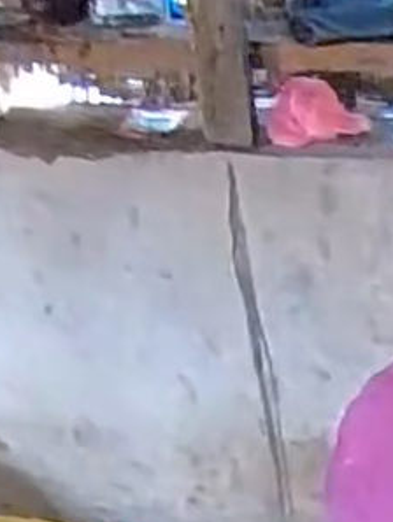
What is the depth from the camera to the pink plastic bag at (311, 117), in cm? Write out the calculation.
Edges: (265, 121), (368, 121)
True size across the line of sight ~ 12.6 cm
Size in the image = 368 - 265 = 103 px
Focal length ~ 1090 px
Depth = focal length * true size / size in the image = 1090 * 12.6 / 103 = 133.3 cm
